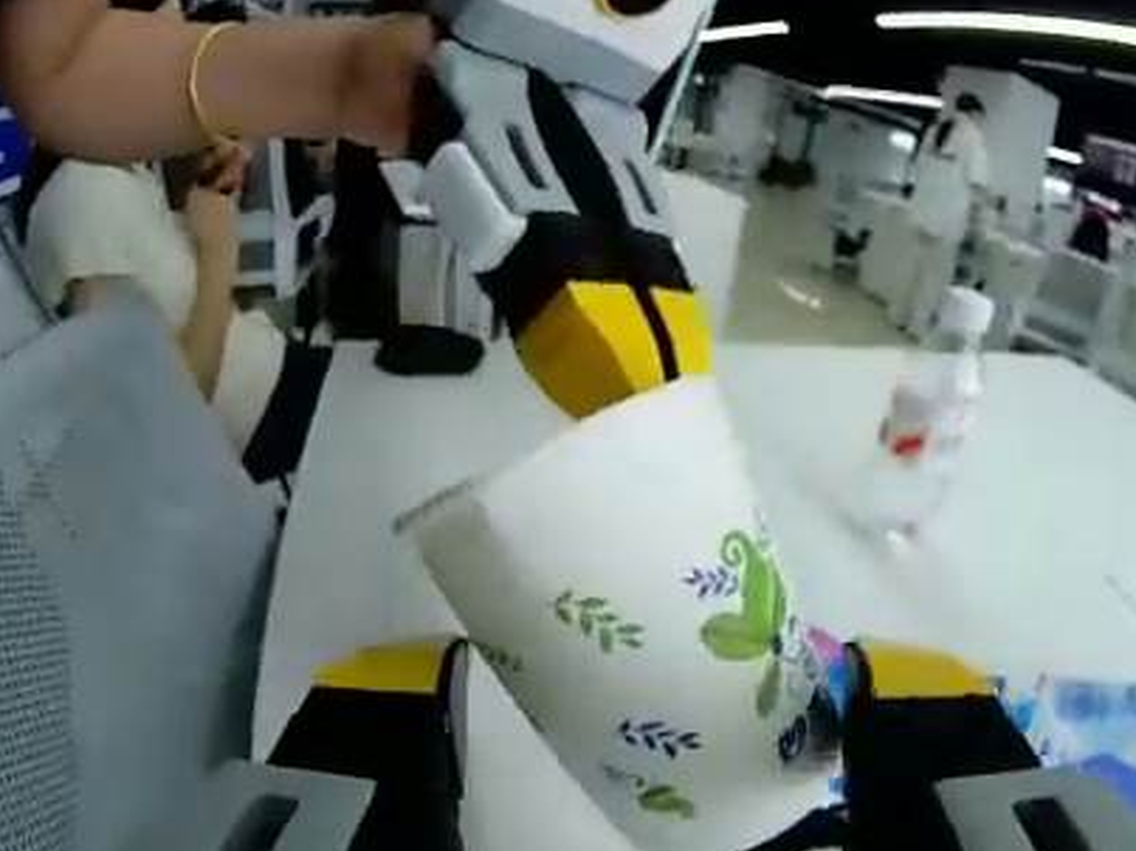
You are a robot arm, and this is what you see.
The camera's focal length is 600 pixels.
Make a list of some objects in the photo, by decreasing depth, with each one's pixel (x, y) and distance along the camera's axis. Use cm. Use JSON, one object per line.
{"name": "white chair", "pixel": [1066, 311], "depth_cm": 237.4}
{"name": "clear plastic bottle", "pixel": [931, 412], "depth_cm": 33.8}

